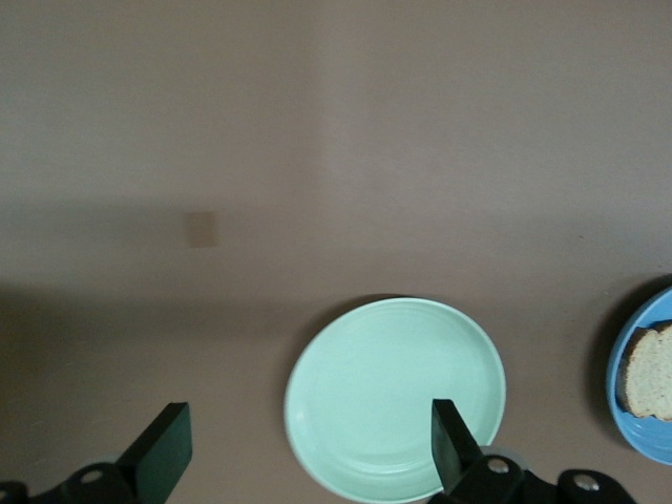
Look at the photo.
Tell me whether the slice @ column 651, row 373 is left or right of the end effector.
It's right for the slice @ column 651, row 373.
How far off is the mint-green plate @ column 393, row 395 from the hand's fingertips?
0.235m, roughly.
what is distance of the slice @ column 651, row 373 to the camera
The camera is 0.400m from the slice @ column 651, row 373.
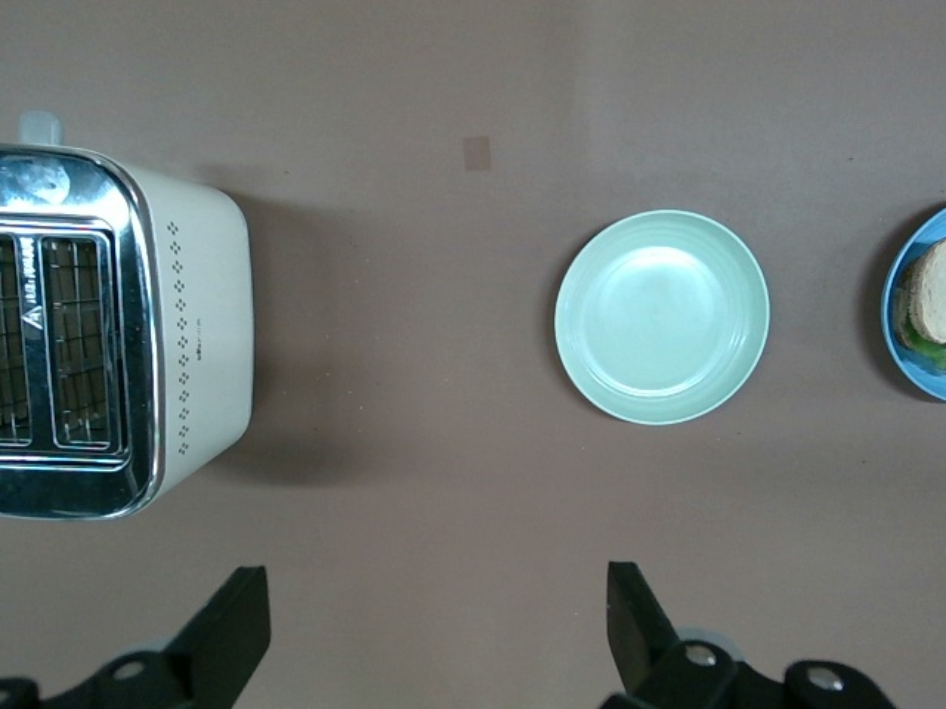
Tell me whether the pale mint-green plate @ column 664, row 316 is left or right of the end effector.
It's right for the pale mint-green plate @ column 664, row 316.
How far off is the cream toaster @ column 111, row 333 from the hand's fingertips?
0.315m, roughly.
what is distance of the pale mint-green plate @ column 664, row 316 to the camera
The camera is 0.541m from the pale mint-green plate @ column 664, row 316.
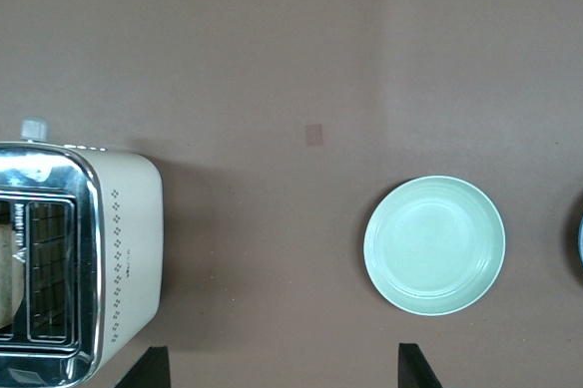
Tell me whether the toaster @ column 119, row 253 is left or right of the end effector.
It's left for the toaster @ column 119, row 253.
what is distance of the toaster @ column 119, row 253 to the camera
The camera is 0.409m from the toaster @ column 119, row 253.
